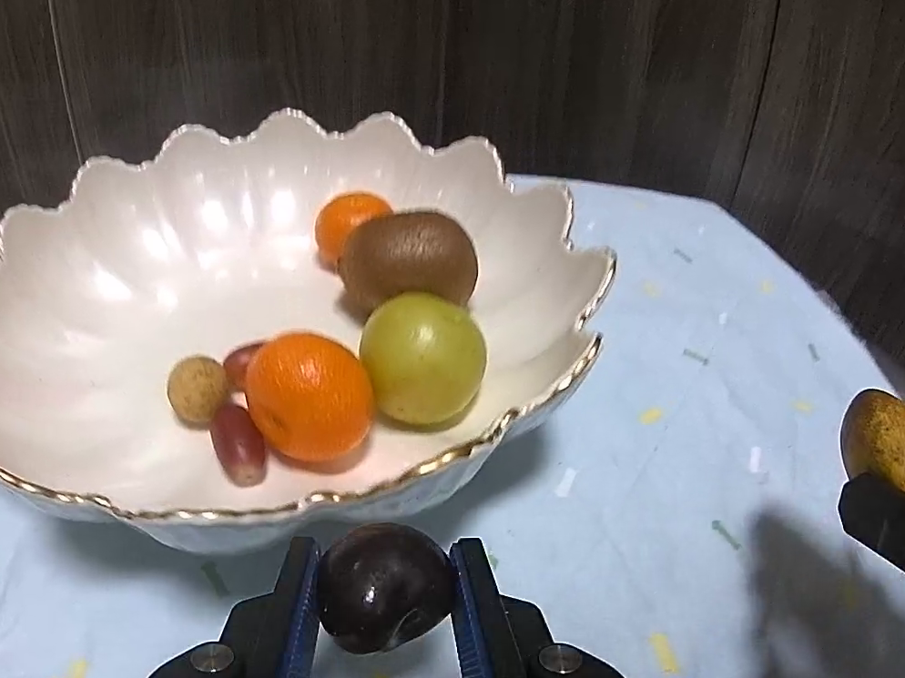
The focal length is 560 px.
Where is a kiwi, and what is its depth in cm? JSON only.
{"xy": [393, 255], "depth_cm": 23.2}
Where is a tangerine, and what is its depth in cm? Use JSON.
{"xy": [308, 390], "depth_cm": 18.0}
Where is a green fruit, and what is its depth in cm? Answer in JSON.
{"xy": [424, 354], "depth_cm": 19.2}
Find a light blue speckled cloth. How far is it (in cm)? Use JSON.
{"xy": [666, 518], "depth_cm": 19.6}
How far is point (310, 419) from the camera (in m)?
0.182
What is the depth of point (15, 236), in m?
0.225
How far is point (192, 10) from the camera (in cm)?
38.4
